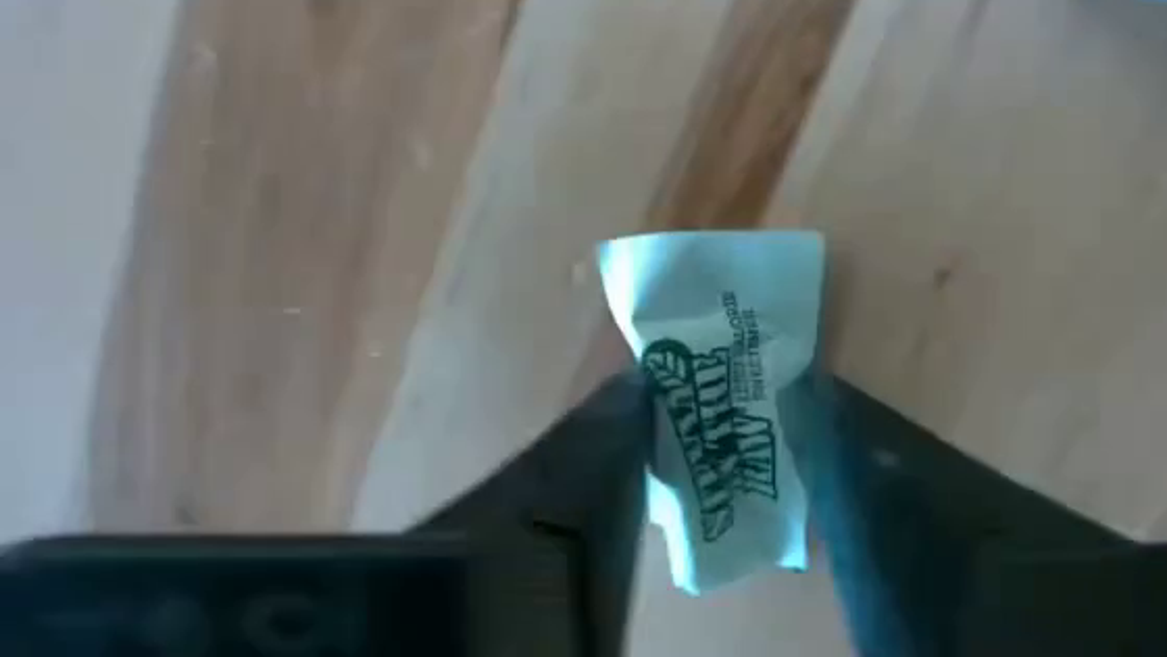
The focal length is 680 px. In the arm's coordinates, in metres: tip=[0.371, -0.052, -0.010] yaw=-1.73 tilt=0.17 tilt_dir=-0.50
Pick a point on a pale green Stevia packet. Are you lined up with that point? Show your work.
Pale green Stevia packet: at (711, 290)
Spot straight below the gripper: (734, 406)
Offset right in the picture ≈ -0.006 m
Offset up in the picture ≈ 0.023 m
Picture right, in the arm's axes = (cos(yaw), sin(yaw)) = (cos(-1.73), sin(-1.73)) = (-0.159, -0.987)
Picture up, in the arm's axes = (-sin(yaw), cos(yaw)) = (0.987, -0.159)
Move = offset right * picture right + offset up * picture up = -0.006 * (-0.159, -0.987) + 0.023 * (0.987, -0.159) = (0.024, 0.002) m
New position = tip + move = (0.371, -0.052) + (0.024, 0.002) = (0.395, -0.050) m
Distance to move = sqrt(0.024^2 + 0.002^2) = 0.024 m
Lined up (within 0.02 m)? 0.024 >= 0.02, so no
